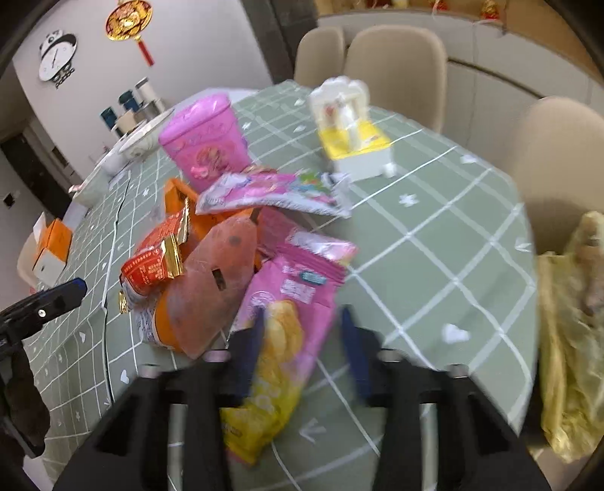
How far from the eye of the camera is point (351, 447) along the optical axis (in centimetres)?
9.1

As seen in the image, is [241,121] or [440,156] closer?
[440,156]

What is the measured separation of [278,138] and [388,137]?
0.459 feet

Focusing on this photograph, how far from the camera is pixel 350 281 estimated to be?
0.149 metres

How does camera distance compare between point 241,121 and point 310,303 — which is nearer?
point 310,303

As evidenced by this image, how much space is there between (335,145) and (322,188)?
0.054m

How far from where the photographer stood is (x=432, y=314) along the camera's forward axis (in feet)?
0.397

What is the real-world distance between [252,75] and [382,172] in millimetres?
1992

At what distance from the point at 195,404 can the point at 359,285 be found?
4.59 inches

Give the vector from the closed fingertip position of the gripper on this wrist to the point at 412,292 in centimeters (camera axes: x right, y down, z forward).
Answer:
(6.7, -1.3, 0.3)

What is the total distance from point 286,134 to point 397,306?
0.830 feet

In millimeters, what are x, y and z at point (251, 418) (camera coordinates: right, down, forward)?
(-26, 85, 97)

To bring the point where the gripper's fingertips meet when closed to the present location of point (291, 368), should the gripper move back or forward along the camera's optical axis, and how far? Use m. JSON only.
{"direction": "back", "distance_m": 0.021}

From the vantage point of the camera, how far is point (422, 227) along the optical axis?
0.155 metres

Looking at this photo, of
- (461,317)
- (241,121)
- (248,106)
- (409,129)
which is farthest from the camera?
(248,106)

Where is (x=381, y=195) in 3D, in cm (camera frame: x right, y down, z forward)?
(6.5, -4.9, 18.2)

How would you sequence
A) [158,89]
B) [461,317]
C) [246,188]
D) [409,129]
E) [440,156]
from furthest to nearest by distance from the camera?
[158,89]
[409,129]
[440,156]
[246,188]
[461,317]

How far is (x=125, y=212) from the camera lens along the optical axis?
0.304 m

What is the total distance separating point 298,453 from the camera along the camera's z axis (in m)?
0.095

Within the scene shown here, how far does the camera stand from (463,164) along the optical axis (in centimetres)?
17.8

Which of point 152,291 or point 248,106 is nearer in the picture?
point 152,291

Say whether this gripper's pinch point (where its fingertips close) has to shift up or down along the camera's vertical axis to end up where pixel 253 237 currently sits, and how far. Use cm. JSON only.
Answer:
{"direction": "up", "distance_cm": 4.6}

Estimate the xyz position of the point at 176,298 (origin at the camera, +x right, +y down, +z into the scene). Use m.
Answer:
(-0.074, 0.026, 0.121)

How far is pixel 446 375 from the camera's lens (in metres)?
0.064

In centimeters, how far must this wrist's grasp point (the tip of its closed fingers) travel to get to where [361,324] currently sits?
3.4

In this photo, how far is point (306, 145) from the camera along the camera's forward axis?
0.250m

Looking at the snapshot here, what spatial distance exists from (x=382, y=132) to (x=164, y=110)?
37.17 inches
